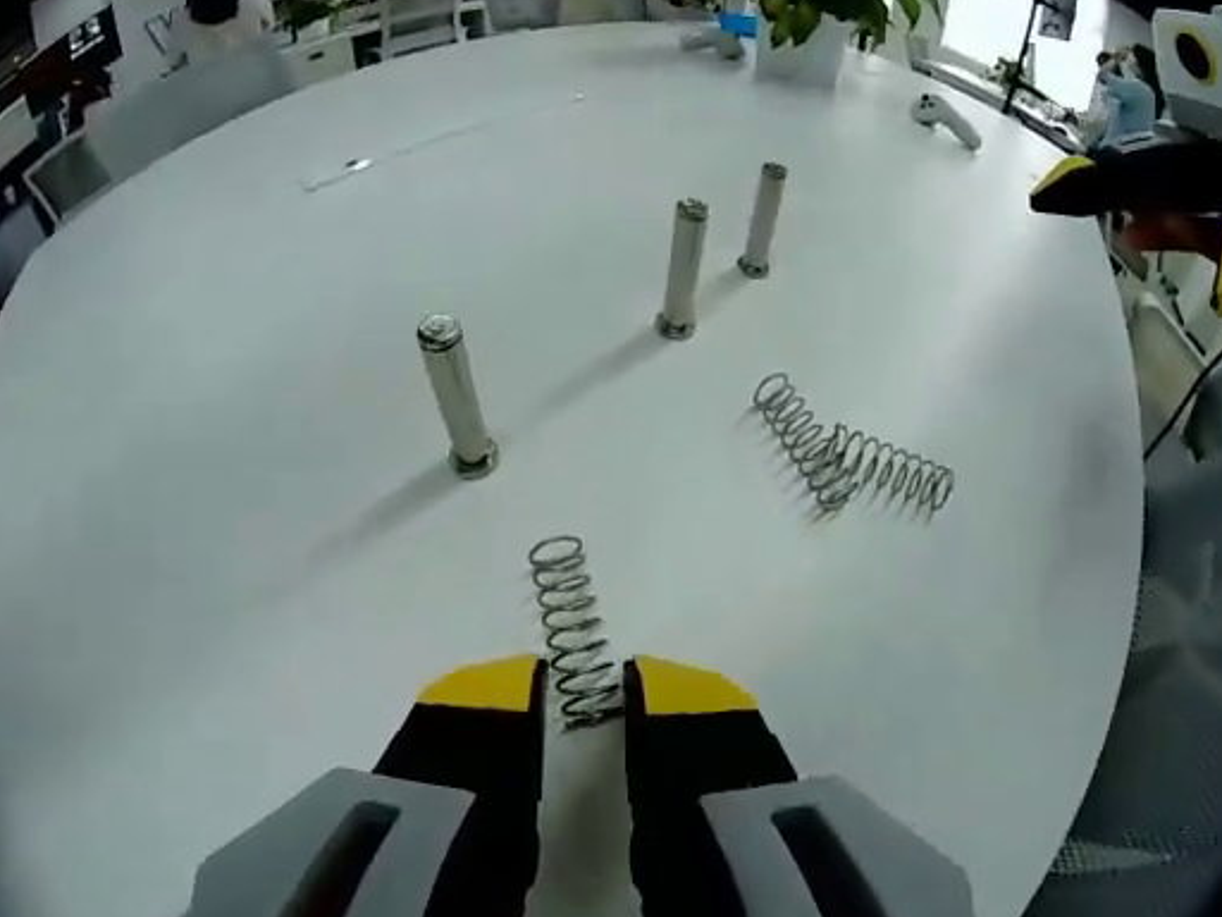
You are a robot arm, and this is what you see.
The estimated width of the spring near [571, 607] is 1.7 centimetres.
The spring near [571, 607] is at a depth of 13.8 centimetres.
